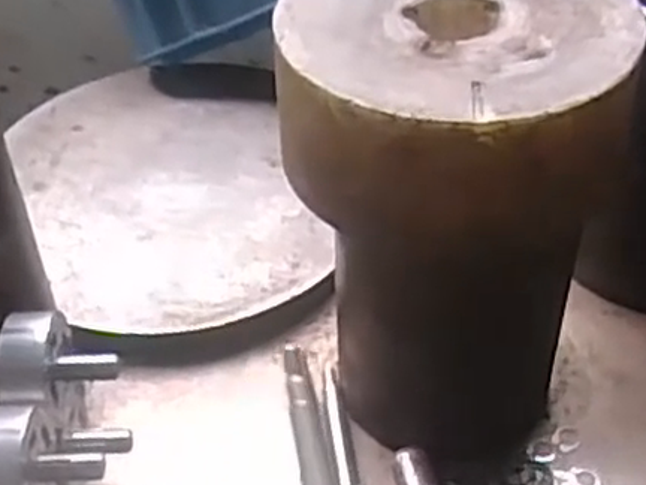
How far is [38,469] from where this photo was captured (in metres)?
0.397

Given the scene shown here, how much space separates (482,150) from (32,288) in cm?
23.5

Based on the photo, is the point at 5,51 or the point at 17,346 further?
the point at 5,51

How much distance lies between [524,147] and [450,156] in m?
0.027

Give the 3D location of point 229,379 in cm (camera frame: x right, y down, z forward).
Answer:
(-5.2, 7.6, 54.5)

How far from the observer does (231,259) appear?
578 mm

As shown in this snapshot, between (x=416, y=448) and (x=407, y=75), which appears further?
(x=416, y=448)

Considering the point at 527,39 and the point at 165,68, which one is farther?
the point at 165,68

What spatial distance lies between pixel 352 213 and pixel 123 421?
20.6 cm

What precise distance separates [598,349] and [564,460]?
7.7 cm

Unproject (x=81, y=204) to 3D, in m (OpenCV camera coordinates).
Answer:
(-0.153, -0.024, 0.619)

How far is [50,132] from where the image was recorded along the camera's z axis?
67.1 cm

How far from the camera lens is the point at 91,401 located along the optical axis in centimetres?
53.3

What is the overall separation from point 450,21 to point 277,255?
0.208 m

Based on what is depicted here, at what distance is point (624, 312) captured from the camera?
56.9 cm

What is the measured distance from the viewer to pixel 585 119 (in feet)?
1.173

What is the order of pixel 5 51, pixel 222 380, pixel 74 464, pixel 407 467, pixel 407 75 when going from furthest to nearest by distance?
pixel 5 51, pixel 222 380, pixel 407 467, pixel 74 464, pixel 407 75

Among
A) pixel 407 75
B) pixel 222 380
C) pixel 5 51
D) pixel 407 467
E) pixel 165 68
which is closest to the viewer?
pixel 407 75

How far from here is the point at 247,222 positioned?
0.598 m

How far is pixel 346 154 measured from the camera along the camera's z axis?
37.0 centimetres

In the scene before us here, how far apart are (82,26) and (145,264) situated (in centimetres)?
51.8

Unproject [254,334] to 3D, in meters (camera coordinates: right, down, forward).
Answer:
(-0.038, 0.052, 0.554)

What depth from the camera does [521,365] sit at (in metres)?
0.479
